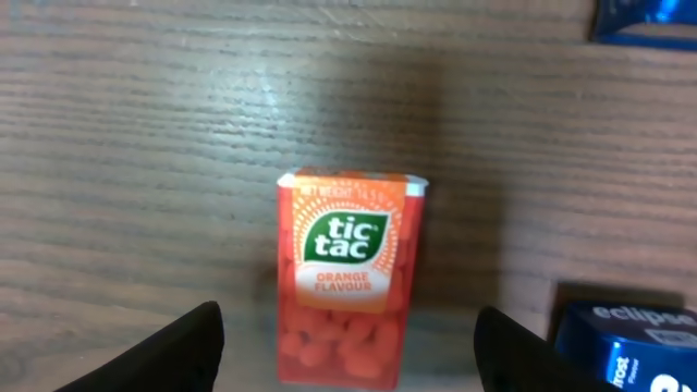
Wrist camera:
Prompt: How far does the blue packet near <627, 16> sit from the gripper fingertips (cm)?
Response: 10.7 centimetres

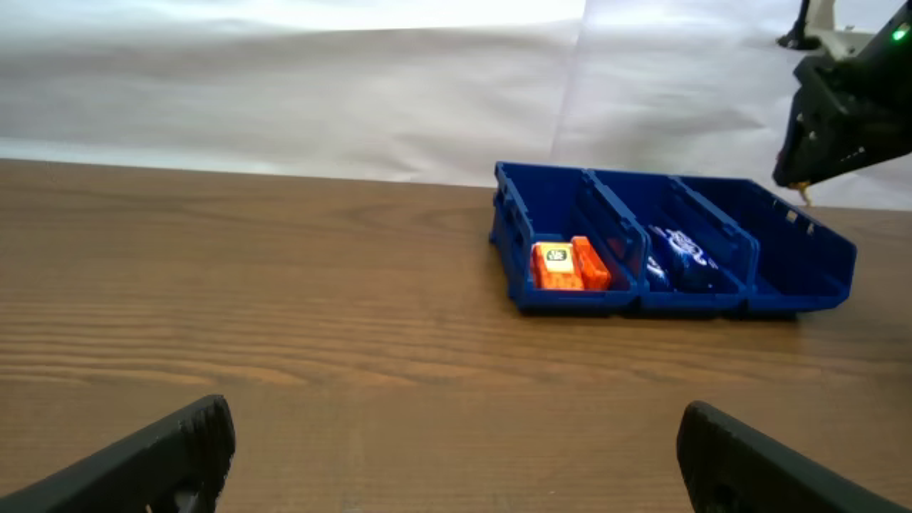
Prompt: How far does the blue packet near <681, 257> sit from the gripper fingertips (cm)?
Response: 37.8 centimetres

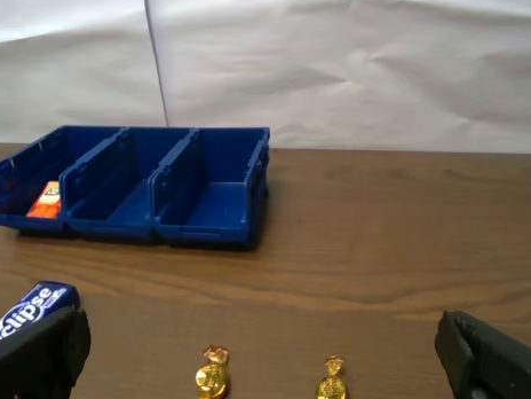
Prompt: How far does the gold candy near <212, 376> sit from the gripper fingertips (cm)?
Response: 19.0 centimetres

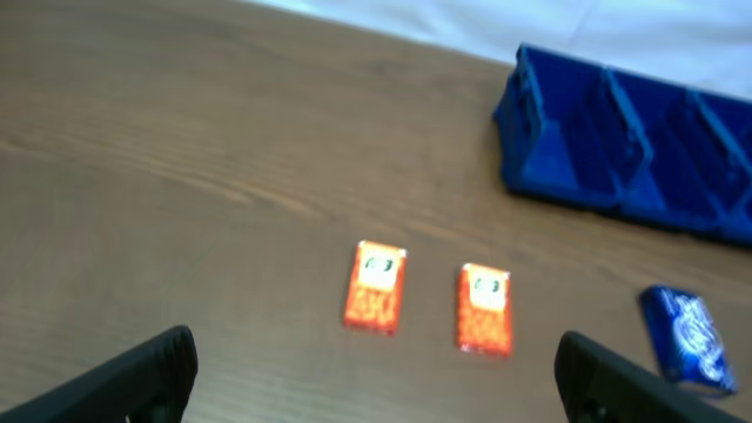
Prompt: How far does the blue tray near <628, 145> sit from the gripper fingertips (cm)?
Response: 35.0 centimetres

